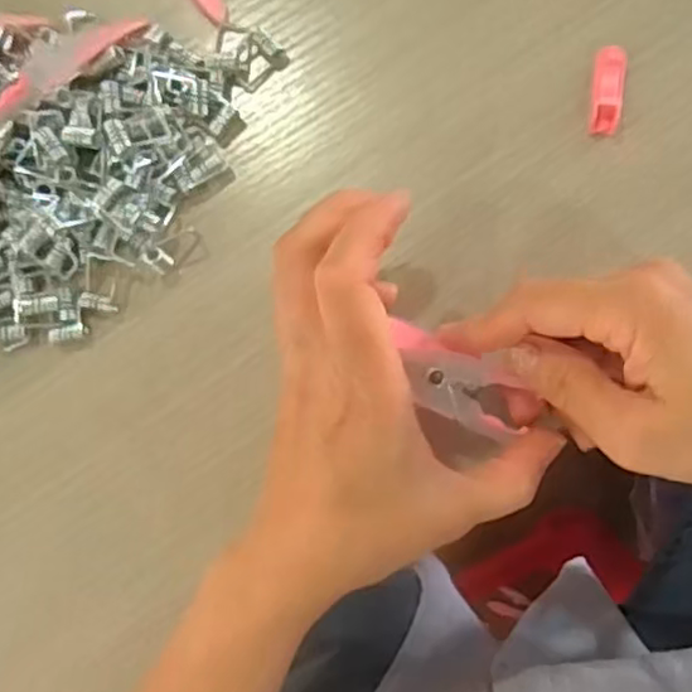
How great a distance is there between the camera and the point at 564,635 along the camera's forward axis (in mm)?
430

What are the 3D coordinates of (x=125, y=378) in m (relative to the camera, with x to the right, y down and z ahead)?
(-0.088, 0.015, 0.336)

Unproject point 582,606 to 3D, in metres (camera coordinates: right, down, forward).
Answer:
(0.145, 0.159, 0.445)

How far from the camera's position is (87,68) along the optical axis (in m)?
0.342

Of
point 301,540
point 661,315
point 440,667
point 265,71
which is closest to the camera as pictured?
point 661,315

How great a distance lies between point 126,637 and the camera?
316 mm

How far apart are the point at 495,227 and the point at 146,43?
16.0 centimetres

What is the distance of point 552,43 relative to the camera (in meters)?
0.326

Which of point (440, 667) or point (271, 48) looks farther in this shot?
point (440, 667)

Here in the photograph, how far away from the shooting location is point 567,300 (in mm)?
247

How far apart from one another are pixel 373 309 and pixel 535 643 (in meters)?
0.272

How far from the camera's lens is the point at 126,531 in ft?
1.067

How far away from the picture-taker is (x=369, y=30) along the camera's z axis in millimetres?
342

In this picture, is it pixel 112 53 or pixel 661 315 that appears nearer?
pixel 661 315

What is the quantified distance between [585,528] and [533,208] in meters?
0.748

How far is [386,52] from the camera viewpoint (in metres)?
0.339

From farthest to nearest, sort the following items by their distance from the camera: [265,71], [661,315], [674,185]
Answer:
[265,71] → [674,185] → [661,315]

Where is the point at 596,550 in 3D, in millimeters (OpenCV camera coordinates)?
(310, 251, 900)

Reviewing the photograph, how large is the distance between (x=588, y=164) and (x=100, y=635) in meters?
0.275

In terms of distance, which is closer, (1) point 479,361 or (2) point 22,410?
(1) point 479,361

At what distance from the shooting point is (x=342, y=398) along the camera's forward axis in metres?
0.255

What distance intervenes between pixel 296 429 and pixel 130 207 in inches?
4.92

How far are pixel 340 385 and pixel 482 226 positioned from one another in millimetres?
109
